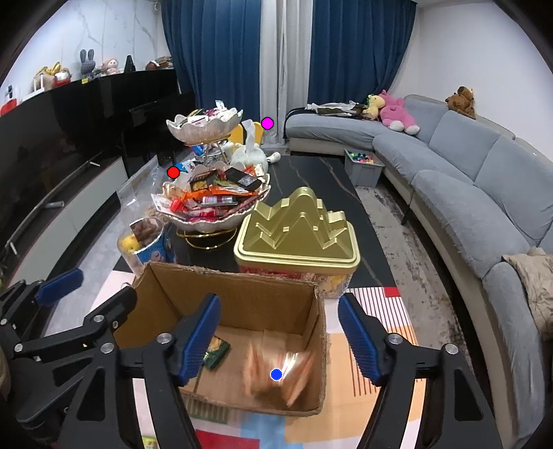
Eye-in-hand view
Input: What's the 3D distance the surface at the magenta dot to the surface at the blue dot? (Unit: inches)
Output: about 96.7 inches
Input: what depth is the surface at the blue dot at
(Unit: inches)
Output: about 10.4 inches
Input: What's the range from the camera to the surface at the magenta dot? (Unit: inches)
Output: about 86.5 inches
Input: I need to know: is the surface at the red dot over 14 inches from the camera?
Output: yes
